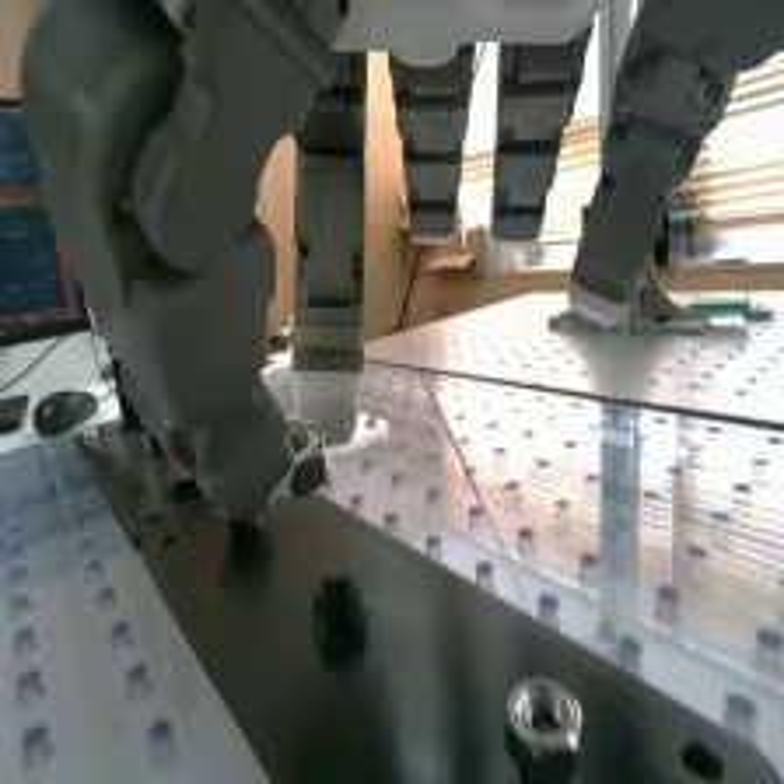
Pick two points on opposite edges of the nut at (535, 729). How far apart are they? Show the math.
Actual span ≈ 1.2 cm
Opposite edges: (505, 729), (579, 729)
Span in the image = 579 − 505 = 74 px
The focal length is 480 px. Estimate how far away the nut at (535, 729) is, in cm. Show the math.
Depth = focal length × actual span ÷ span in the image = 480 × 1.2 ÷ 74 = 7.8 cm
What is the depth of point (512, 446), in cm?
24.6
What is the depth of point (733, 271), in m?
2.018
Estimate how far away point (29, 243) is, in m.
0.851
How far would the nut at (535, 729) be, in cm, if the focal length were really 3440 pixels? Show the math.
Depth = focal length × actual span ÷ span in the image = 3440 × 1.2 ÷ 74 = 55.8 cm
